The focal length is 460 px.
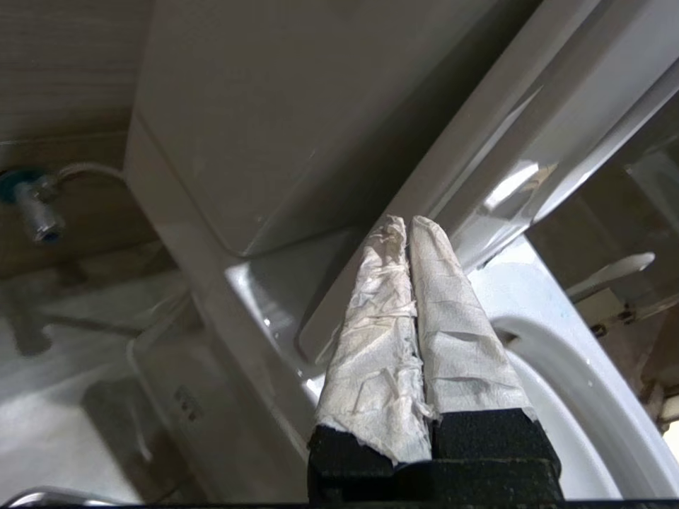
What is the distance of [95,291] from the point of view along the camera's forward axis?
688mm

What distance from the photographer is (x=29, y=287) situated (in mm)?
644

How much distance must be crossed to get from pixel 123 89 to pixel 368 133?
346 millimetres

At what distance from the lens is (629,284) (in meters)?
0.79

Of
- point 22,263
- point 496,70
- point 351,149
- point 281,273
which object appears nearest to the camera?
point 496,70

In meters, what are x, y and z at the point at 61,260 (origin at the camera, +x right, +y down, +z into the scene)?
(-0.400, 0.009, 0.677)

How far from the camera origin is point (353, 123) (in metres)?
0.23

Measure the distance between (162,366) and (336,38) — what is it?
52.5 centimetres

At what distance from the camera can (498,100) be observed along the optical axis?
191 millimetres

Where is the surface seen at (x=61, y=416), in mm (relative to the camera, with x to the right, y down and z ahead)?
(-348, 205, 587)

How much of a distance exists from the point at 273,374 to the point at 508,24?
265 millimetres

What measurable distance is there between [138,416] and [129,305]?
0.544 ft

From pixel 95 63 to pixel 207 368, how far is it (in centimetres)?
33.9

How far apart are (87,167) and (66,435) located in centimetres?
33.7

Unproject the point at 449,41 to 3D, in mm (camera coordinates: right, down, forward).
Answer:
(49, -95, 202)

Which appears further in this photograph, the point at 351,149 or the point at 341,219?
the point at 341,219

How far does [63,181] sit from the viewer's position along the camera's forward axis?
0.51 metres

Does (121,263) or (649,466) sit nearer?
(649,466)

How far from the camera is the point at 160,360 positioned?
619 millimetres

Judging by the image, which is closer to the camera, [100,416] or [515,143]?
[515,143]

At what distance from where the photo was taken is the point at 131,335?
0.68 metres

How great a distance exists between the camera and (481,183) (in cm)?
21.1

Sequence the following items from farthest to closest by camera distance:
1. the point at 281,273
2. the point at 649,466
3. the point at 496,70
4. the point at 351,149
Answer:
the point at 649,466, the point at 281,273, the point at 351,149, the point at 496,70
